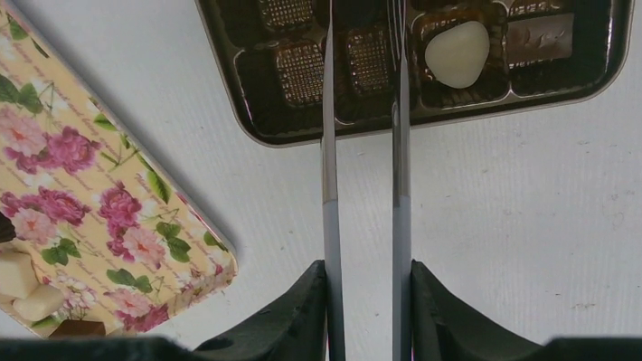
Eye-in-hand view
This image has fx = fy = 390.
1. In the direction the gripper is pointing, how far off is the chocolate @ <540, 36> (centimetres)? No need to be exact.
12 cm
2. Quick one: fingertip distance to the rectangular floral-print tray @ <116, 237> (centimetres)? No need to be exact.
25 cm
3. In the left-right direction, how far is the chocolate @ <540, 36> from the fingers (centimetres)? No need to be exact.
Right 9 cm
